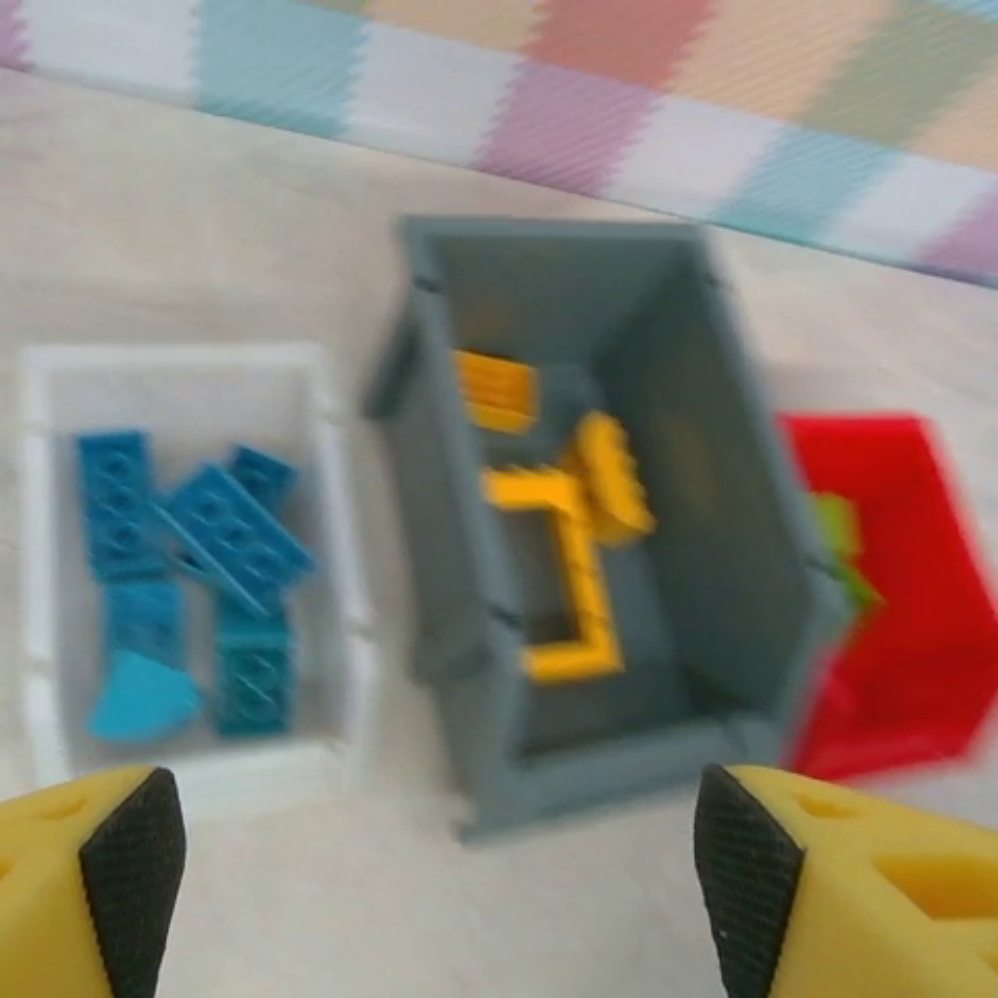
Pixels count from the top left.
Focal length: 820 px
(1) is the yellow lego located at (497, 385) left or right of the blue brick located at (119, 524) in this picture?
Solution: right
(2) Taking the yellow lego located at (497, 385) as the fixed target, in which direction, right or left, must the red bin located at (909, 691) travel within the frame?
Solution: left
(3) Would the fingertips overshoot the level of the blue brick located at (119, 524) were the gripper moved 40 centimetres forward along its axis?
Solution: Yes.
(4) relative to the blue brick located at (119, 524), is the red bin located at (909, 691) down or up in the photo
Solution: down
